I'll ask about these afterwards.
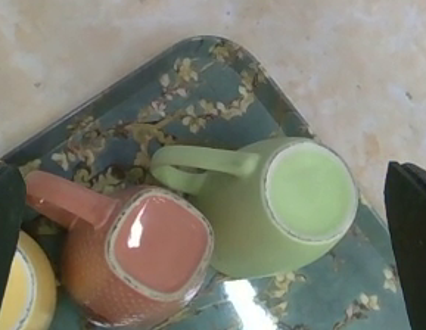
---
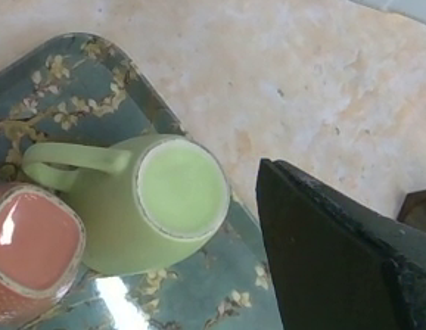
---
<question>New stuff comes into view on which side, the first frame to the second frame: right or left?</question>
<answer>Right</answer>
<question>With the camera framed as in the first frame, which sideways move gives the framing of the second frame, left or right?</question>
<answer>Right</answer>
